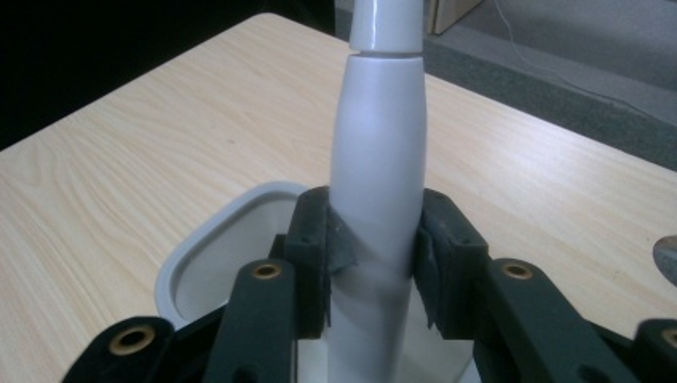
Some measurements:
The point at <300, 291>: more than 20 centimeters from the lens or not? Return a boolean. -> false
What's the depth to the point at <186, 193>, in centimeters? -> 30.3 centimeters
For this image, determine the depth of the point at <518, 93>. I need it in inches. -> 50.0 inches
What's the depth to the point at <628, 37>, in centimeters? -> 140.1 centimeters
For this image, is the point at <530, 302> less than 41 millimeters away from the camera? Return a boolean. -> false
